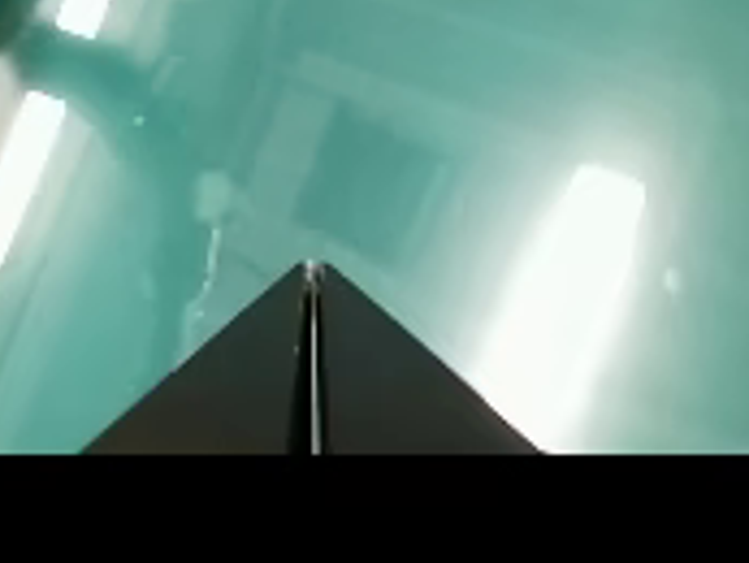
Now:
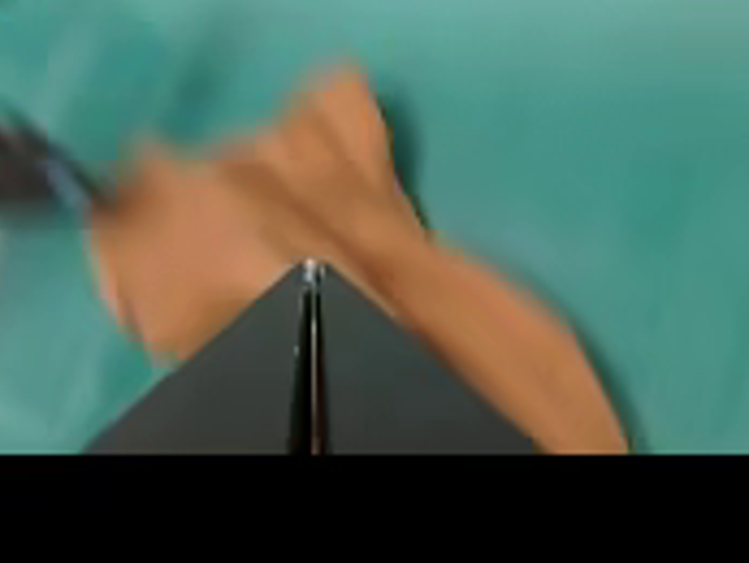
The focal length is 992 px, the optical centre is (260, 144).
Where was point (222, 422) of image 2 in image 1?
on the gripper
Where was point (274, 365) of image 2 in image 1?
on the gripper
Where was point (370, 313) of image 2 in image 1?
on the gripper
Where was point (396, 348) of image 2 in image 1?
on the gripper
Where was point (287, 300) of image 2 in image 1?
on the gripper
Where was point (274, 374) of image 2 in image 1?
on the gripper
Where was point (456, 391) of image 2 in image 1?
on the gripper
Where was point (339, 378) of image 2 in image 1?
on the gripper
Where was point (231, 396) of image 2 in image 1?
on the gripper
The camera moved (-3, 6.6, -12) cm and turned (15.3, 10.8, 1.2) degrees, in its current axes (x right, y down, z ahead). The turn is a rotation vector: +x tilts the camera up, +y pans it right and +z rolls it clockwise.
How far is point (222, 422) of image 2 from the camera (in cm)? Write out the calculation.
In image 1: it moves with the camera, so can't triangulate
Depth by eye ≈ 11.0 cm
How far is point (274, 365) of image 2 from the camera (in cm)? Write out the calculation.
In image 1: it moves with the camera, so can't triangulate
Depth by eye ≈ 12.6 cm
